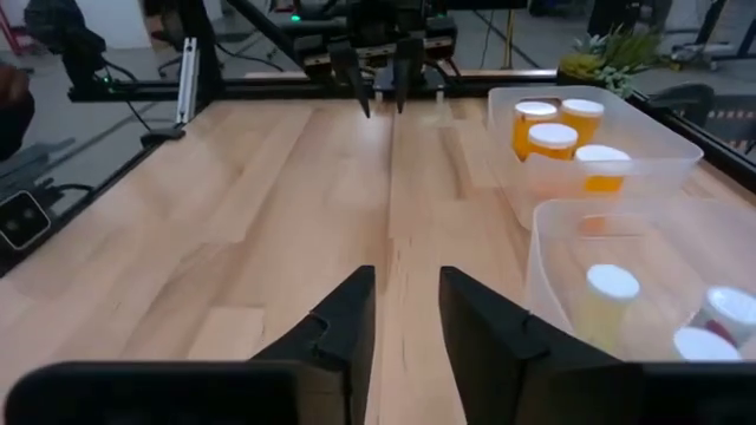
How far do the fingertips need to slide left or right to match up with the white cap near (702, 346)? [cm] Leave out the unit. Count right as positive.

+14.4

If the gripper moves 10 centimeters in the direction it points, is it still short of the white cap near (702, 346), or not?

No.

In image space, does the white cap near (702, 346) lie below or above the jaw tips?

Below.

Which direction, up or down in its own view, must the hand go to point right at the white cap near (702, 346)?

down

